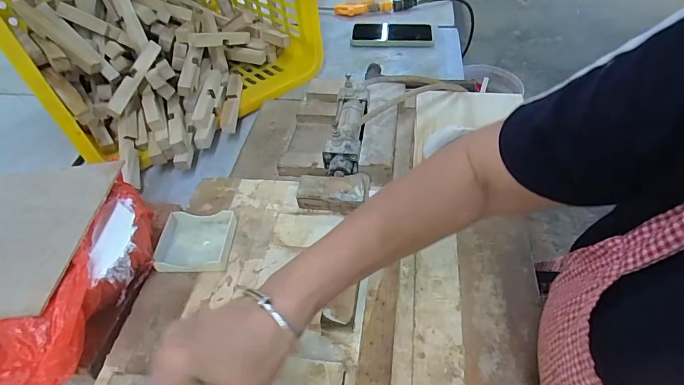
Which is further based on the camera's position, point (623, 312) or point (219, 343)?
point (219, 343)

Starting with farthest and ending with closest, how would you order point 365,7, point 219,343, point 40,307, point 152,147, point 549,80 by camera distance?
point 549,80, point 365,7, point 152,147, point 40,307, point 219,343

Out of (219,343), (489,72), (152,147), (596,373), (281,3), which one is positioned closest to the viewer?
(596,373)

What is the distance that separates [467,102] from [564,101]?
1.272ft

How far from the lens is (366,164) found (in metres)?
0.498

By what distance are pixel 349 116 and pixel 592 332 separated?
1.348ft

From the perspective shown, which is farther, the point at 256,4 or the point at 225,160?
the point at 256,4

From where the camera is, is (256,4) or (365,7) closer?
(256,4)

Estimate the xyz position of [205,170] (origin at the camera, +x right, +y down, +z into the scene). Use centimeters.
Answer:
(-20.3, -3.3, 60.2)

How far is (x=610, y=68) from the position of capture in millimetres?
232

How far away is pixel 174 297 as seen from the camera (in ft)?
1.359

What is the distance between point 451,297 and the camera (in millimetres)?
393

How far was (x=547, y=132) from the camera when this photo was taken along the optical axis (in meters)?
0.255

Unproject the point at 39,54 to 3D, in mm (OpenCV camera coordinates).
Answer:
(-405, -185, 558)

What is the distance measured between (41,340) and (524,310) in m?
0.434

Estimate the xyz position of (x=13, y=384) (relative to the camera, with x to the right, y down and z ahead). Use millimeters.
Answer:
(-268, 157, 337)

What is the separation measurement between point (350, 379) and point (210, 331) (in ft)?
0.522

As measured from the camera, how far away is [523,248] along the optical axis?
0.452 m

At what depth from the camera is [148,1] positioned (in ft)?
2.219

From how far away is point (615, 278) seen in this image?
217 millimetres

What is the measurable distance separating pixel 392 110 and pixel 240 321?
1.278 feet

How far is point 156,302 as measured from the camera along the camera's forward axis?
41.1 cm

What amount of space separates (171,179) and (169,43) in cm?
21.7
